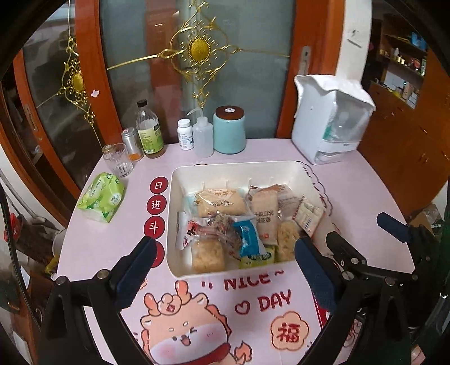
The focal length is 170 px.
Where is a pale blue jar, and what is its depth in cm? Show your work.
Position in the image: (229, 129)
Endpoints: (213, 130), (244, 129)
Size in pixels = √((244 - 213)² + (130 - 129)²) = 31 px
True size ≈ 9.4 cm
Depth = focal length × true size / size in pixels = 170 × 9.4 / 31 = 51.5 cm
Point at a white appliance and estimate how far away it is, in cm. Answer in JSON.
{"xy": [332, 118], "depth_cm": 41.2}
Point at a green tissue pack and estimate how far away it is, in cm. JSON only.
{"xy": [103, 196], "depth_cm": 38.3}
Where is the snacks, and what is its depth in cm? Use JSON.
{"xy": [240, 224], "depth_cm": 33.0}
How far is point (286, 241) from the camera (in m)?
0.32
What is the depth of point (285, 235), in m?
0.32
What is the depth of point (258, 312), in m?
0.26
